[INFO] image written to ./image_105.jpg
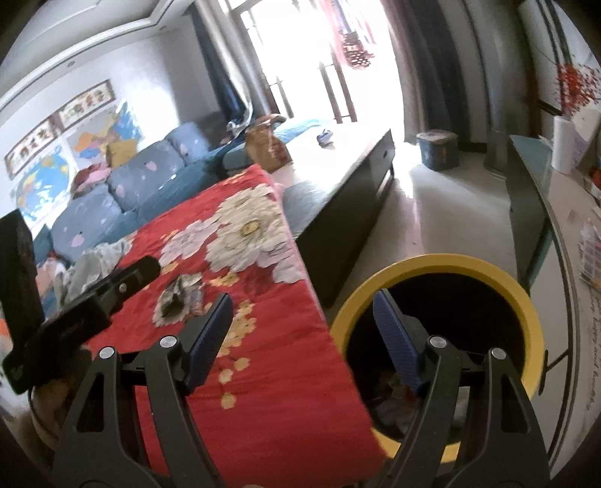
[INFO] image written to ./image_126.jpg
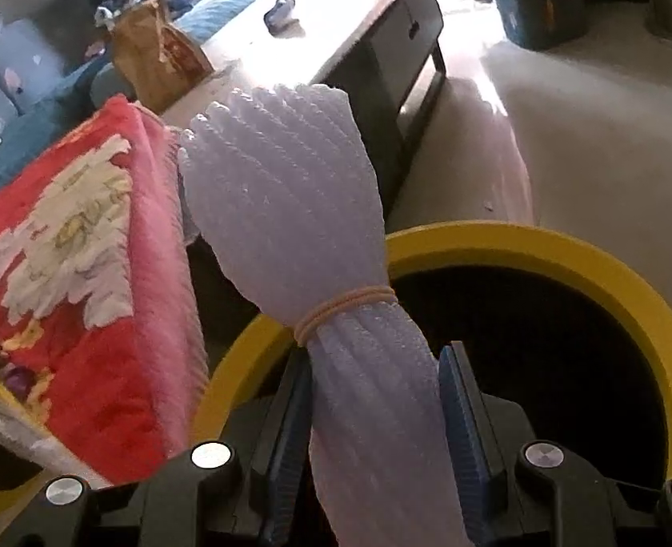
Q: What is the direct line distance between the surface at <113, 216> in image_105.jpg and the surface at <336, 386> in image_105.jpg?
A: ~2.72m
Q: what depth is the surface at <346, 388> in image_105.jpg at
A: ~0.15m
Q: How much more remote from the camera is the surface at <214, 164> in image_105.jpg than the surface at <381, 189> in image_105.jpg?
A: ~0.90m
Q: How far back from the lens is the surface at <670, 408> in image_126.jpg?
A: ~0.18m
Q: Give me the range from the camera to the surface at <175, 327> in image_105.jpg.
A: ~0.26m
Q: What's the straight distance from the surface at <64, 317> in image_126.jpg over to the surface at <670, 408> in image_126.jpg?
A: ~0.36m
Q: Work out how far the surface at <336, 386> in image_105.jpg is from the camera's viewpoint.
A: ~0.15m
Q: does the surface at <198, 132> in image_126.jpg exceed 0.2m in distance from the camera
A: nope
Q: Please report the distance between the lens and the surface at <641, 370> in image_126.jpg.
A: ~0.21m
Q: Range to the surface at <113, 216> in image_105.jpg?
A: ~1.90m
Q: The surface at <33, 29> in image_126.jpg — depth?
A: ~2.38m
